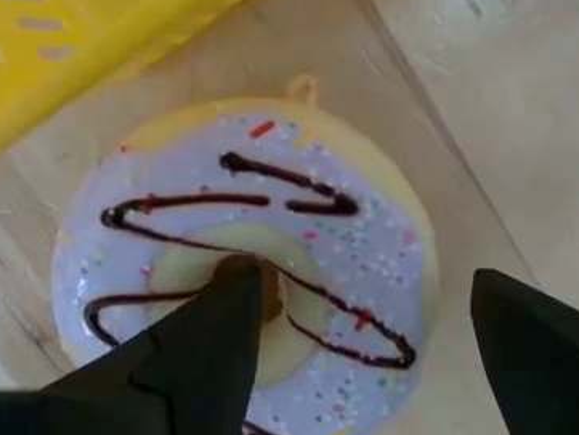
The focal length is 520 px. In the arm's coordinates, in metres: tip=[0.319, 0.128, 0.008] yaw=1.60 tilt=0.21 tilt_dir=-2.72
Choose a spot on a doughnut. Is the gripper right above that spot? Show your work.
Doughnut: pixel (286, 228)
Going straight down, the gripper lands at: (369, 288)
Offset right in the image ≈ -0.017 m
Offset up in the image ≈ 0.014 m
Image right, in the arm's axes = (cos(yaw), sin(yaw)) = (cos(1.60), sin(1.60)) = (-0.029, 1.000)
Image up, in the arm's axes = (-sin(yaw), cos(yaw)) = (-1.000, -0.029)
Move = offset right × image right + offset up × image up = -0.017 × (-0.029, 1.000) + 0.014 × (-1.000, -0.029) = (-0.014, -0.017) m
New position = tip + move = (0.319, 0.128) + (-0.014, -0.017) = (0.305, 0.111) m
Length of the move = √((-0.014)² + (-0.017)²) = 0.022 m
Lined up (within 0.02 m)? 0.022 ≥ 0.02, so no
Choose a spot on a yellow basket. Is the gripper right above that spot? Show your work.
Yellow basket: pixel (47, 5)
Going straight down, the gripper lands at: (369, 288)
Offset right in the image ≈ -0.074 m
Offset up in the image ≈ 0.060 m
Image right, in the arm's axes = (cos(yaw), sin(yaw)) = (cos(1.60), sin(1.60)) = (-0.029, 1.000)
Image up, in the arm's axes = (-sin(yaw), cos(yaw)) = (-1.000, -0.029)
Move = offset right × image right + offset up × image up = -0.074 × (-0.029, 1.000) + 0.060 × (-1.000, -0.029) = (-0.058, -0.076) m
New position = tip + move = (0.319, 0.128) + (-0.058, -0.076) = (0.261, 0.052) m
Length of the move = √((-0.058)² + (-0.076)²) = 0.096 m
Lined up (within 0.02 m)? 0.096 ≥ 0.02, so no
